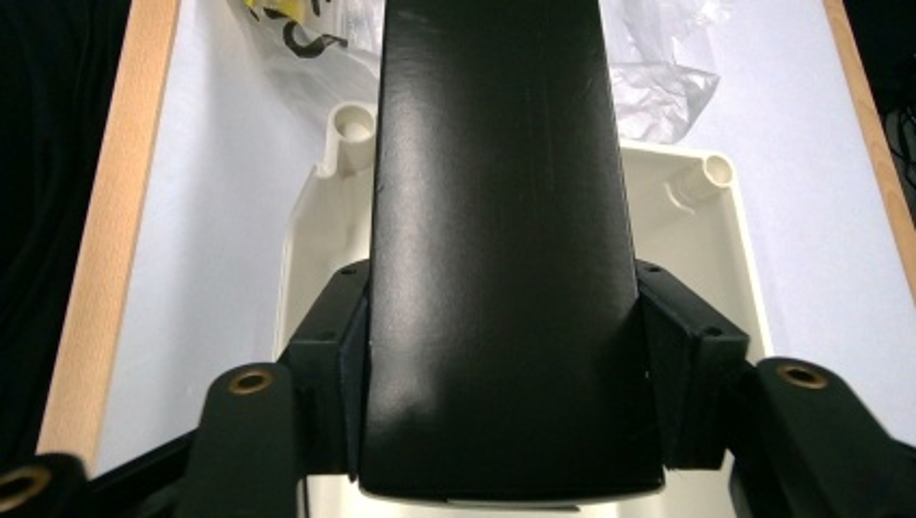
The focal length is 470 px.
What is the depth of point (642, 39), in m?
0.317
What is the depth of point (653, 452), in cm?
7.8
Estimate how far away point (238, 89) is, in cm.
26.3
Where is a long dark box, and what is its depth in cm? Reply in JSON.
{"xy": [510, 413], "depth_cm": 7.9}
